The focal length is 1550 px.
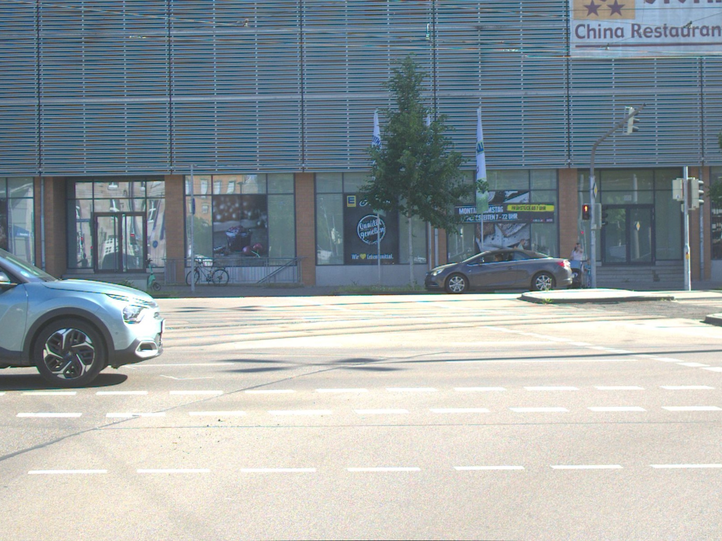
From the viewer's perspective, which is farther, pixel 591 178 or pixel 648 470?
pixel 591 178

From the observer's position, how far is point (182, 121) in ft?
206

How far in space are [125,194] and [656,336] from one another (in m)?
45.4

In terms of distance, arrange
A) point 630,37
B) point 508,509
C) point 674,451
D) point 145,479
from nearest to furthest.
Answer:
point 508,509, point 145,479, point 674,451, point 630,37

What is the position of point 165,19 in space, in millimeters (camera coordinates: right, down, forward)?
(-7947, -10131, 62894)

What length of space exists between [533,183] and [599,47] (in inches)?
238

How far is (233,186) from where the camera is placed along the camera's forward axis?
208 ft

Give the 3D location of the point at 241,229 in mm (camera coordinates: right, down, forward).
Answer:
(-4894, -1656, 63428)

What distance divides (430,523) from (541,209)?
54.8 meters

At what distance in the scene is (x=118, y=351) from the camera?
15.5 metres

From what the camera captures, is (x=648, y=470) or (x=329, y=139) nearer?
(x=648, y=470)

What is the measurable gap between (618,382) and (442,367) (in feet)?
7.81

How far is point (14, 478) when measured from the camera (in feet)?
32.6

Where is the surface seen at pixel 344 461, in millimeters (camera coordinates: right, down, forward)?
(-114, 1306, 10654)

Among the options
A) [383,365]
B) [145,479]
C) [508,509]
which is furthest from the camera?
[383,365]

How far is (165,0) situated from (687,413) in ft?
172

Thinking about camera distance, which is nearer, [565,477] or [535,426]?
[565,477]

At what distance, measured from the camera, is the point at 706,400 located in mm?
14496

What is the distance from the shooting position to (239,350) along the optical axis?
812 inches

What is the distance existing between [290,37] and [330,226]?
25.5 feet

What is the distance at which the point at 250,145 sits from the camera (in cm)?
6283

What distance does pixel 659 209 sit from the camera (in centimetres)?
6474

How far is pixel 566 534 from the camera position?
8.23 m
